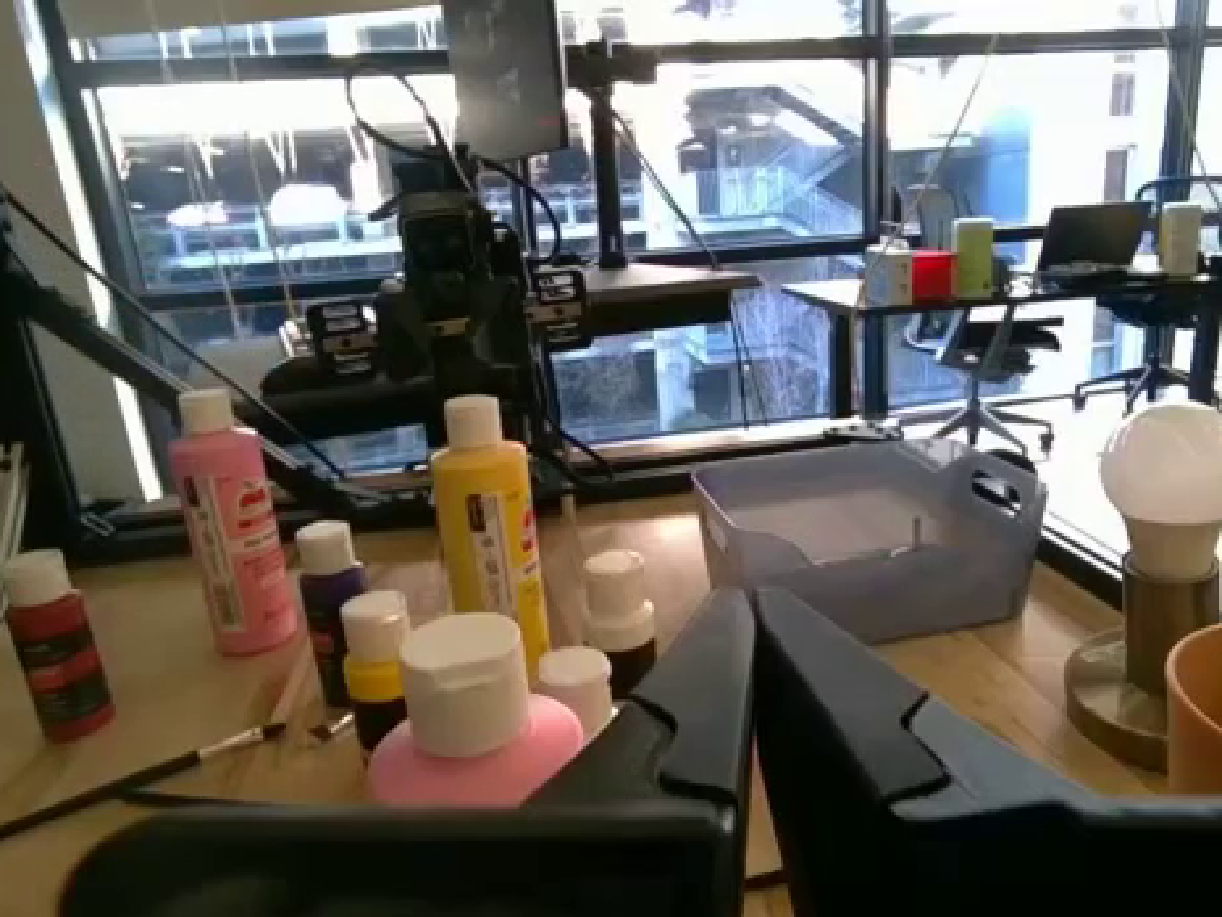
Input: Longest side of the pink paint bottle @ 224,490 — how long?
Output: Approx. 6.5 inches.
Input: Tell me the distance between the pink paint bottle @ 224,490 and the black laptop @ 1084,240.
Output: Approx. 115.6 inches.
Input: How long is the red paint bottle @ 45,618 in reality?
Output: Approx. 4.0 inches.
